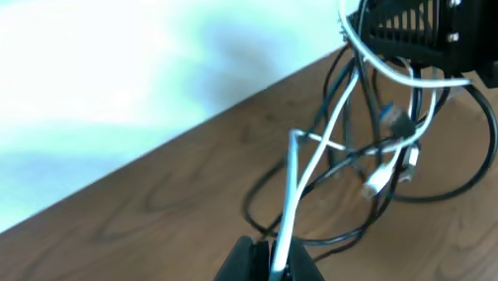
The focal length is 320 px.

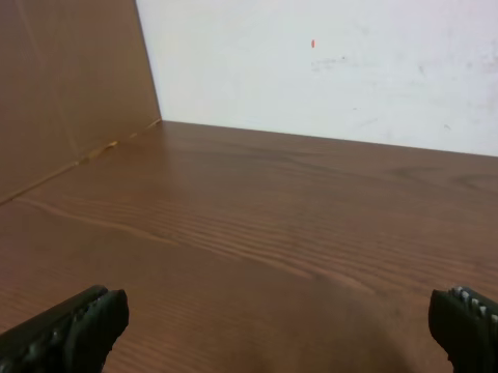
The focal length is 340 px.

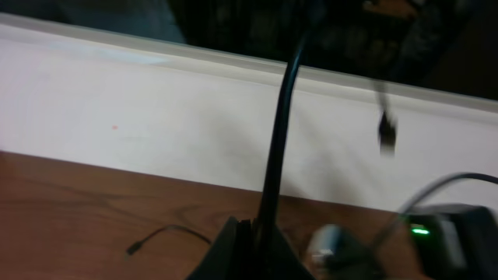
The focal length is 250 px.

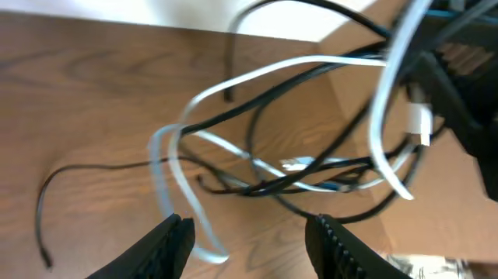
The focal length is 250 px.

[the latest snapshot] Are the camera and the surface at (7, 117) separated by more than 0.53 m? Nope
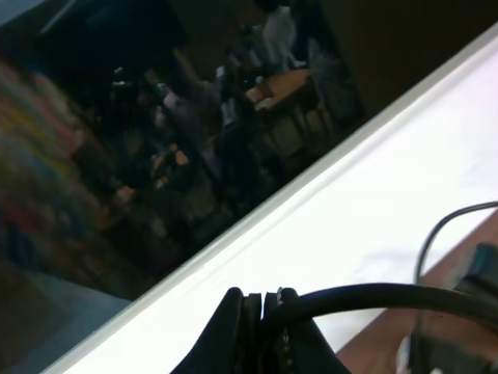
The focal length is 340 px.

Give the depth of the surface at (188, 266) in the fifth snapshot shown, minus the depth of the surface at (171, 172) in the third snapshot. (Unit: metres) -0.096 m
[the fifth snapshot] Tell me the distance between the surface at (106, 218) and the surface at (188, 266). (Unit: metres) 0.163 m
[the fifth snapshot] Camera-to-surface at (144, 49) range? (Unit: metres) 0.549 m
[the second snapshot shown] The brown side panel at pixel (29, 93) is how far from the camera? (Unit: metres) 0.532 m
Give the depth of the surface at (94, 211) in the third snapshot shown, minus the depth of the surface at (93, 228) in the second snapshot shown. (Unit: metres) 0.174 m
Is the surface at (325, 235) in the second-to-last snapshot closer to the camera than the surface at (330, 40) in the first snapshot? Yep
